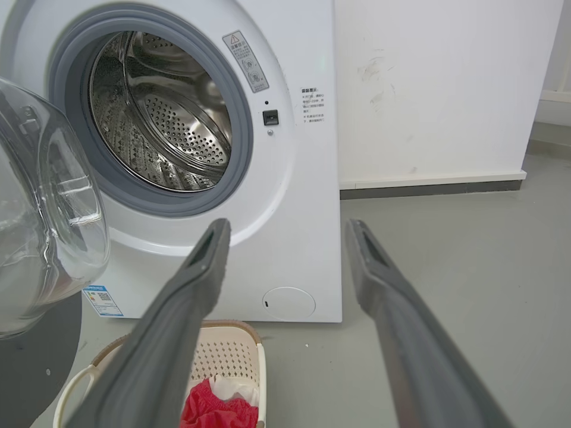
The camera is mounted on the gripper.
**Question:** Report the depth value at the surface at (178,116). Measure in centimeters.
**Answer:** The surface at (178,116) sits about 84.9 centimeters away.

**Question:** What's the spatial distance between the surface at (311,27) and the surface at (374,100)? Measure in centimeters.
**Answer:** approx 66.7 centimeters

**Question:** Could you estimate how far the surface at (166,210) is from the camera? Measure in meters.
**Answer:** It's roughly 0.559 meters from the lens.

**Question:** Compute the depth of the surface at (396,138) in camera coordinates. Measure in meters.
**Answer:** Roughly 1.018 meters from the viewpoint.

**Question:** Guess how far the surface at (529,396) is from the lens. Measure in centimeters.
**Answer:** That's 51.4 centimeters.

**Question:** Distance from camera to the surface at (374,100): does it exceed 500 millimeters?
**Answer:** yes

